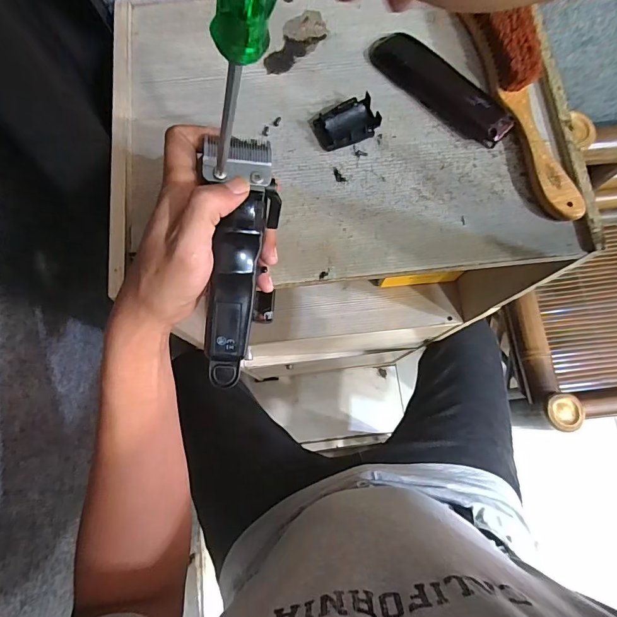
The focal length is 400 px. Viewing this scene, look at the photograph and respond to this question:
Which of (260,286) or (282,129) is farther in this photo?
(282,129)

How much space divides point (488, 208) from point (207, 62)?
0.292 metres

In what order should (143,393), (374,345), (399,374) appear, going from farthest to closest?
1. (399,374)
2. (374,345)
3. (143,393)

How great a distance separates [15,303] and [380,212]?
0.447 m

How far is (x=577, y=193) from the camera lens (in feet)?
1.069

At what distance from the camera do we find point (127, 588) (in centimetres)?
32.1

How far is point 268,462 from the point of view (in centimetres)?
60.1

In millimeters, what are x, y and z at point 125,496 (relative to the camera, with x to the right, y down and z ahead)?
(-141, 145, 312)

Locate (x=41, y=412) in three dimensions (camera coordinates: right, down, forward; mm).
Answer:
(-341, 133, 518)

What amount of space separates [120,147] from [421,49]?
28.2cm

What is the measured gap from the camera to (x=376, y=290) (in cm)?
60.9

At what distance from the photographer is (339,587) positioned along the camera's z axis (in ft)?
0.977

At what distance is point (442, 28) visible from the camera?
38.2 cm

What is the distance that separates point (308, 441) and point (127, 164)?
97.8 cm

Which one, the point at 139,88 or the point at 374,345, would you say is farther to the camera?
the point at 374,345

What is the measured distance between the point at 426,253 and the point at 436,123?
0.411 feet

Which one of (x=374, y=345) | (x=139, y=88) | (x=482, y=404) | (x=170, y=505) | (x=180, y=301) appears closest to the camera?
(x=180, y=301)

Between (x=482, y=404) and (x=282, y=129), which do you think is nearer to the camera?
(x=282, y=129)

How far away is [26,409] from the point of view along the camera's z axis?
19.42 inches

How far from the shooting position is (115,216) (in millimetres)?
333

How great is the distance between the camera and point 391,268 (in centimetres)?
33.2

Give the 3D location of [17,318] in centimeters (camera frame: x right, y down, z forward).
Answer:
(-35.2, 1.2, 49.1)

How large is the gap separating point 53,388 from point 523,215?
0.590 meters
